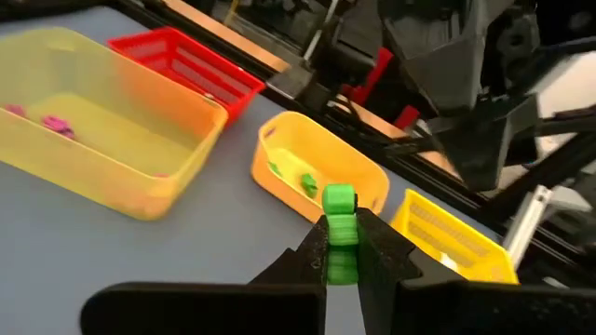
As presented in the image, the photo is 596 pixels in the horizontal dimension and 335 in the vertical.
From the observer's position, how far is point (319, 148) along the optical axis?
0.397 m

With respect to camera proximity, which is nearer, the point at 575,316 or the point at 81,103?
the point at 575,316

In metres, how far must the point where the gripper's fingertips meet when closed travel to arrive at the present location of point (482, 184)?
0.083

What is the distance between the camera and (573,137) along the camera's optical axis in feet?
1.365

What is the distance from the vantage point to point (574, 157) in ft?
1.367

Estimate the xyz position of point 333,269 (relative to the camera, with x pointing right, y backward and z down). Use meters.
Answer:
(0.010, -0.089, 0.029)

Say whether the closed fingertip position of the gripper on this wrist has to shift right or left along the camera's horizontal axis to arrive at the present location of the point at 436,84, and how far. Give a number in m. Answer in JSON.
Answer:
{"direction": "right", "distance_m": 0.046}

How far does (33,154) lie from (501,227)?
24.25 inches

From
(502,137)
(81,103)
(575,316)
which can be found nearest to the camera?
(575,316)

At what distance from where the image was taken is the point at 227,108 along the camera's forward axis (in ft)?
1.114

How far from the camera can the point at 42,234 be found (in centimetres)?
21.8

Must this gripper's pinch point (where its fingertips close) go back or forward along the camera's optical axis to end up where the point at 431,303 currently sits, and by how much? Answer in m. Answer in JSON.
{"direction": "back", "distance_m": 0.064}

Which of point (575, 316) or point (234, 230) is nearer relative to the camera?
point (575, 316)

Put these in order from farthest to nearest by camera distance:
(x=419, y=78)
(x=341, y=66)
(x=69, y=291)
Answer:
(x=341, y=66) > (x=69, y=291) > (x=419, y=78)

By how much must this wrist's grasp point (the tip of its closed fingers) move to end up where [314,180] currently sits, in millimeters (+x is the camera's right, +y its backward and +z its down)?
(7, -273, -7)

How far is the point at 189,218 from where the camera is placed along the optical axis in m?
0.281

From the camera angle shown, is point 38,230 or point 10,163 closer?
point 38,230

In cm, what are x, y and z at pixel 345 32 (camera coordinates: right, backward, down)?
(6.1, -41.2, -19.0)

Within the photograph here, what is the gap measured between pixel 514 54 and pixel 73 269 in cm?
31.5

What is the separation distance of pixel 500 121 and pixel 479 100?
26mm

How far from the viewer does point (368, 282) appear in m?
0.074

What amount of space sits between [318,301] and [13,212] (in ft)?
0.932

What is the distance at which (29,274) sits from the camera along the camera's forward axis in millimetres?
199

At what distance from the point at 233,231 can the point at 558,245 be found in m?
0.602

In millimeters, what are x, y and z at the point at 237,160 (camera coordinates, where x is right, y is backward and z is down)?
(-75, -363, -12)

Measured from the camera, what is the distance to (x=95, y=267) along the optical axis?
21.9cm

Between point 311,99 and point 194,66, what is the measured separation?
0.182 m
